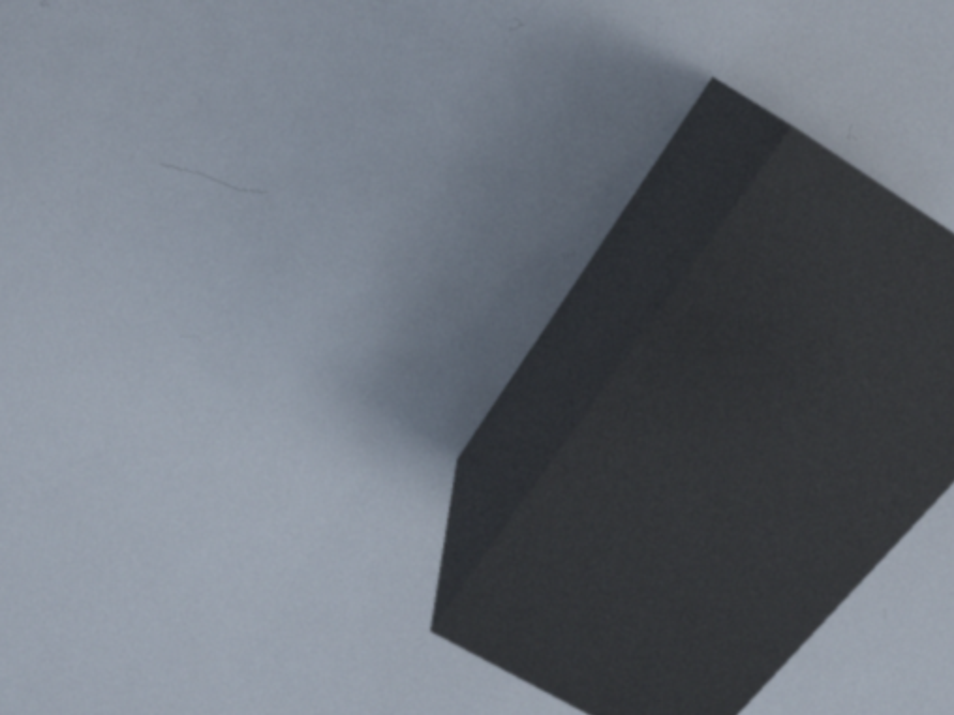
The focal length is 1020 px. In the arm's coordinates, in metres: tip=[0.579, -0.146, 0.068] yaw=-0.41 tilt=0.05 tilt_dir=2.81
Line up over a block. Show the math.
Block: at (727, 428)
Spot straight below the gripper: (506, 288)
Gap right in the picture ≈ 0.030 m
Gap up in the picture ≈ -0.001 m
Picture right, in the arm's axes = (cos(yaw), sin(yaw)) = (cos(-0.41), sin(-0.41)) = (0.917, -0.399)
Picture up, in the arm's axes = (-sin(yaw), cos(yaw)) = (0.399, 0.917)
Move = gap right × picture right + gap up × picture up = 0.030 × (0.917, -0.399) + (-0.001) × (0.399, 0.917) = (0.027, -0.013) m
Goal = tip + move = (0.579, -0.146) + (0.027, -0.013) = (0.606, -0.159) m
Distance to move = √(0.027² + (-0.013)²) = 0.030 m
Lined up before moving (within 0.02 m)? 0.030 ≥ 0.02, so no
